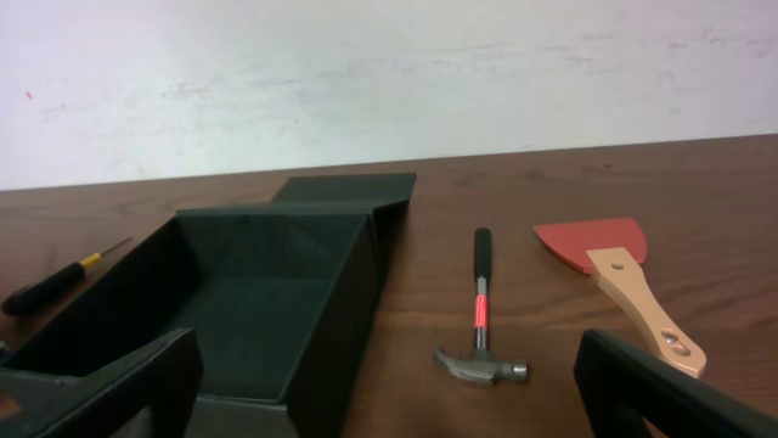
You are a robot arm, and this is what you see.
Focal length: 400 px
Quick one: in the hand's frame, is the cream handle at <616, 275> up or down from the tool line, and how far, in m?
down 0.105 meters
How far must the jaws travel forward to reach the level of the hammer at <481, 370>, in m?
0.130 meters
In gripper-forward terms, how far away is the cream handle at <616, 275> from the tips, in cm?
20.1 centimeters
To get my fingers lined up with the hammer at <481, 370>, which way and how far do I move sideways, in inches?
right 2.6 inches
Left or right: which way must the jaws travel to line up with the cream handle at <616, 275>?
right
